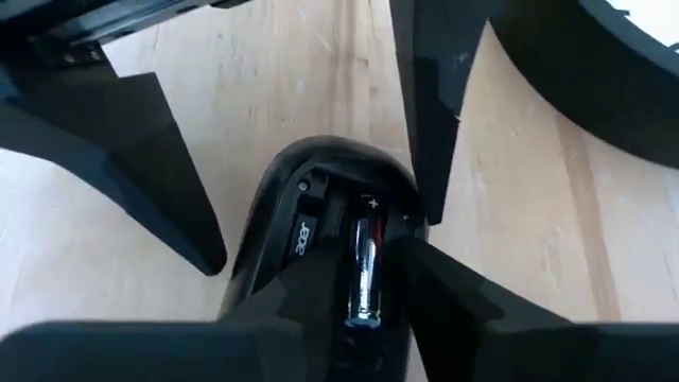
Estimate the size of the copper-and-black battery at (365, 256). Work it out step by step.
Actual size ≈ 3.5 cm
Opposite edges: (362, 327), (368, 195)
Size in the image = √((368 - 362)² + (327 - 195)²) = 132 px
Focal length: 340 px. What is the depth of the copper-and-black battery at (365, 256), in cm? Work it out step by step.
Distance = focal length · actual size / size in the image = 340 · 3.5 / 132 = 9.0 cm
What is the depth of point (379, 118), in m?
0.147
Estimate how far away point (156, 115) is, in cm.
9.4
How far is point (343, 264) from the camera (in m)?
0.093
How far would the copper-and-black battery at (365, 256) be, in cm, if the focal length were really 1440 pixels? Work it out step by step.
Distance = focal length · actual size / size in the image = 1440 · 3.5 / 132 = 38.2 cm
